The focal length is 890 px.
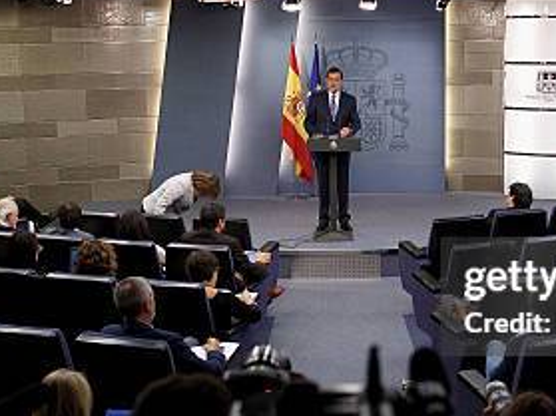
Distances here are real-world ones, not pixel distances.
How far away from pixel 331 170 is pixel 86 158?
14.5 ft

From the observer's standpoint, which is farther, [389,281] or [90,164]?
[90,164]

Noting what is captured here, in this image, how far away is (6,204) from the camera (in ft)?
23.6

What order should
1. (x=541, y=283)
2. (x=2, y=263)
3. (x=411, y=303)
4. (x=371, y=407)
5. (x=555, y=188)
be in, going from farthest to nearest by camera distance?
1. (x=555, y=188)
2. (x=411, y=303)
3. (x=2, y=263)
4. (x=541, y=283)
5. (x=371, y=407)

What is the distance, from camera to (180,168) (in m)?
12.1

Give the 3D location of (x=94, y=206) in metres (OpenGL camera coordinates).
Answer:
(-2.42, 0.03, -11.92)

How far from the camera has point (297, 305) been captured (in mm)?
7471

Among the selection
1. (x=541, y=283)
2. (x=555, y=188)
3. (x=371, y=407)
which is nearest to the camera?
(x=371, y=407)

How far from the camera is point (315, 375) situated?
5831 millimetres

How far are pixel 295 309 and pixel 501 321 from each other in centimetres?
245

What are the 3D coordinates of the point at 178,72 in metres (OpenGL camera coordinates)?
(-1.35, 1.85, -12.08)

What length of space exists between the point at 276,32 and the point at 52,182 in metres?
3.59

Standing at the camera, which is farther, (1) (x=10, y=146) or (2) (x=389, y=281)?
(1) (x=10, y=146)

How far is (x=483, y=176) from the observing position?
1196 cm

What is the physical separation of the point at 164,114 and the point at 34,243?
6.69 metres

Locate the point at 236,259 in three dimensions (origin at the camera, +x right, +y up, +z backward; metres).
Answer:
(-0.29, -0.36, -6.23)

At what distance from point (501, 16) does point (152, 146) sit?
5.09 metres

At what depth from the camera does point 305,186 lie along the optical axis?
11937mm

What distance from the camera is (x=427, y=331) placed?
20.9 feet

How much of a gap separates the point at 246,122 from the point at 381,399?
35.4 feet

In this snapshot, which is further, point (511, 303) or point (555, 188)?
point (555, 188)

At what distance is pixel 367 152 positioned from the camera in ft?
39.2

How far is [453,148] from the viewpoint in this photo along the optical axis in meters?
12.0
